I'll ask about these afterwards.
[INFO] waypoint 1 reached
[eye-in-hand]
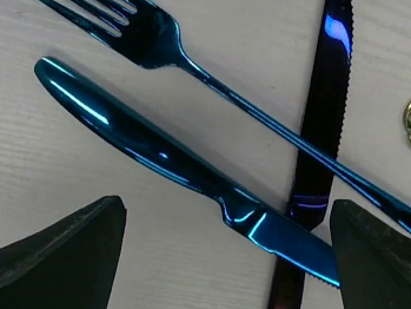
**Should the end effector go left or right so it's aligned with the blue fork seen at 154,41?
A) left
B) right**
A

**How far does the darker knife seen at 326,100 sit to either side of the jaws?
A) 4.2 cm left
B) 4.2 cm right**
B

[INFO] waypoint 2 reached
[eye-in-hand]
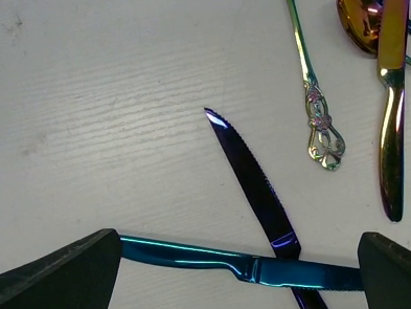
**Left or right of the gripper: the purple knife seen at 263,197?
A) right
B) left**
A

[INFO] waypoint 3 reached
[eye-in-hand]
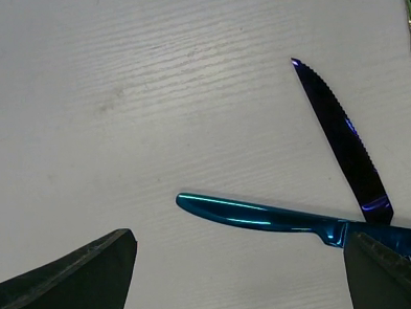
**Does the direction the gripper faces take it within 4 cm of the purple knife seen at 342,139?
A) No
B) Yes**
A

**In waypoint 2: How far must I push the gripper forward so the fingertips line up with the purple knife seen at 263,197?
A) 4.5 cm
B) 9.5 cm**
B

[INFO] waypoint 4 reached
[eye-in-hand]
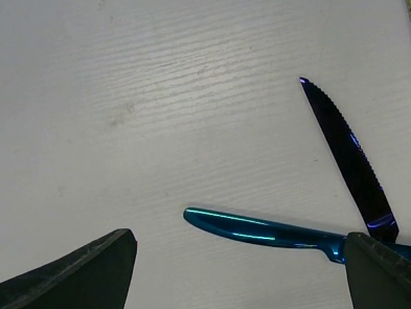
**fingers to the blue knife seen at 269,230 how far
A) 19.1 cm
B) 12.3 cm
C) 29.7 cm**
B

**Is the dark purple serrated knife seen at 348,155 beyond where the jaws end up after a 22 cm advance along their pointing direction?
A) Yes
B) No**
B

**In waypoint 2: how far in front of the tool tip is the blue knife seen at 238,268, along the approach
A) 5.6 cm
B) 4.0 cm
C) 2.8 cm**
A

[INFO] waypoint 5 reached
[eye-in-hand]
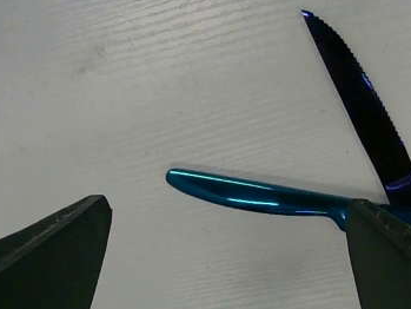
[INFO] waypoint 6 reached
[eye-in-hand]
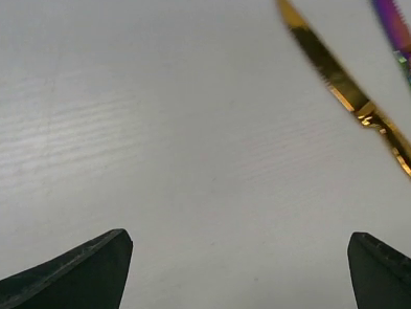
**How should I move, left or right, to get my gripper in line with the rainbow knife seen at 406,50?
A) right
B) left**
A

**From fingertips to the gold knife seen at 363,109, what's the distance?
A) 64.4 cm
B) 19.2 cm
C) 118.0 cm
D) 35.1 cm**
B

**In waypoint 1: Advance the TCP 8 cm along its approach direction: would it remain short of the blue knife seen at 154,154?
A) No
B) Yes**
A

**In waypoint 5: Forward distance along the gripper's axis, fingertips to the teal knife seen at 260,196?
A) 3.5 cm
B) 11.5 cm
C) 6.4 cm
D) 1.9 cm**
C

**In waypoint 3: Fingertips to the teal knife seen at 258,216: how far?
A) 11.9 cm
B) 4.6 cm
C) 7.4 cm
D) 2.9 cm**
A

